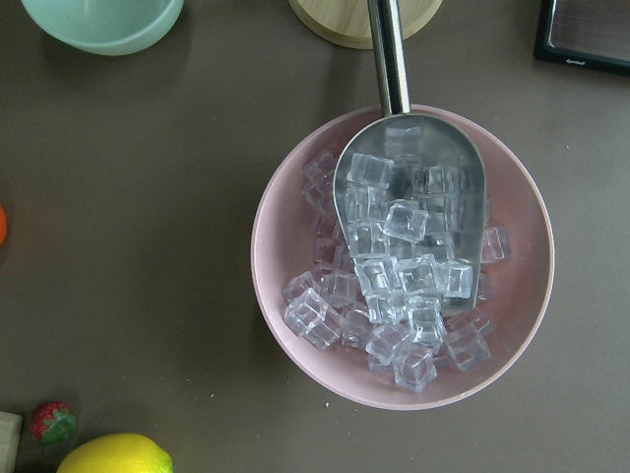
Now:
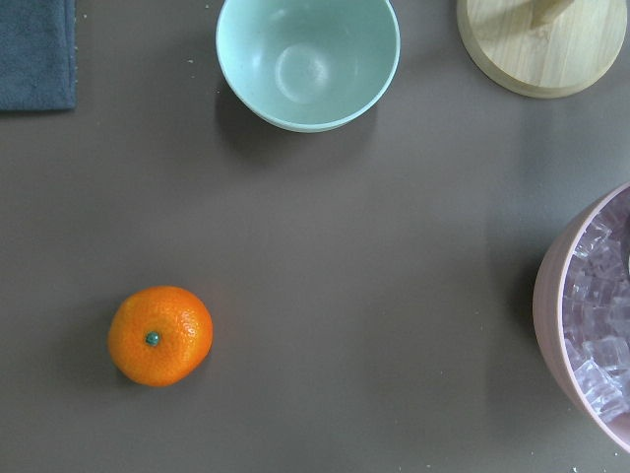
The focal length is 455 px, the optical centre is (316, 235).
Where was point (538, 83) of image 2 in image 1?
[344, 31]
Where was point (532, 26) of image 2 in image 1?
out of view
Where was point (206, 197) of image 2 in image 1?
[23, 112]
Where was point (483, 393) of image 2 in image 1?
[252, 318]
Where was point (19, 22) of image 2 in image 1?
out of view
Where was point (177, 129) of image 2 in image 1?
[6, 49]
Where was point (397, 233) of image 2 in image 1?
[192, 161]
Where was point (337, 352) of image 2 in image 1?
[121, 265]
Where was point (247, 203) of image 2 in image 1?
[58, 121]
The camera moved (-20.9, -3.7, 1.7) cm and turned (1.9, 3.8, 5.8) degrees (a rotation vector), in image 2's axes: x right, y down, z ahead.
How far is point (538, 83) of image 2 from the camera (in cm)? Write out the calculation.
Match in image 1: (344, 31)
Lens distortion: small
With the camera's turn undone = (344, 31) rotated by (-1.9, -3.8, -5.8) degrees = (294, 49)
Parallax in x = 294 - 538 = -244 px
Pixels from centre = 294 - 316 = -22 px
Depth = (focal length × move right - pixels from centre × move ahead) / parallax = (455 × (-20.9) - (-22) × 1.7) / (-244) = (-9509.5 - (-37.4)) / (-244) = -9472.1 / (-244) = 38.8 cm
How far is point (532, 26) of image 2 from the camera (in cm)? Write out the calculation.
Match in image 1: out of view, so can't triangulate
Depth by eye ≈ 39.4 cm
